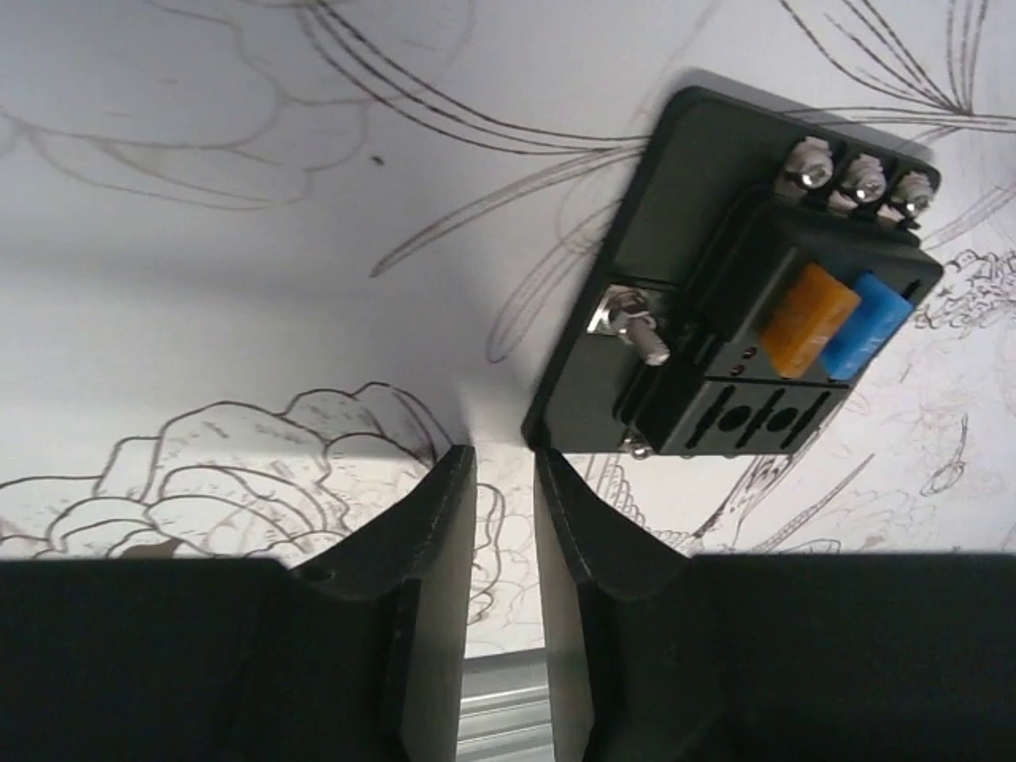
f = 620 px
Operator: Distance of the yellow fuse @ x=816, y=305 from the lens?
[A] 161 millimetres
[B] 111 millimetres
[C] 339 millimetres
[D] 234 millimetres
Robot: B
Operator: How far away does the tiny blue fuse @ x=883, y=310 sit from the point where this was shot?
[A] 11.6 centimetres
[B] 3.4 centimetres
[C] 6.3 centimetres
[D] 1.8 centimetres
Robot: A
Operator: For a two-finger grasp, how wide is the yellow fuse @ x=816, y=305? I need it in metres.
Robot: 0.011 metres
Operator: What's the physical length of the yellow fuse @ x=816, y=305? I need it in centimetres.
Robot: 1.9 centimetres
